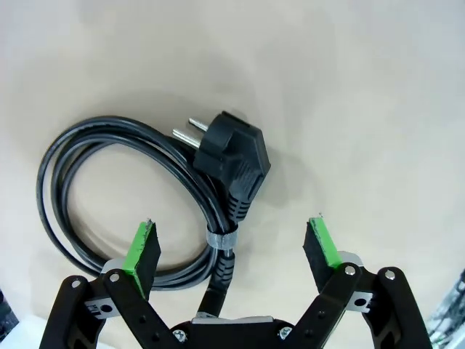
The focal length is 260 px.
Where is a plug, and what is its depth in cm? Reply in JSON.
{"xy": [231, 154], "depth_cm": 13.3}
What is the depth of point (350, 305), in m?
0.096
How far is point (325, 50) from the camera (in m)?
0.135
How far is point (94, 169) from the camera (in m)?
0.173
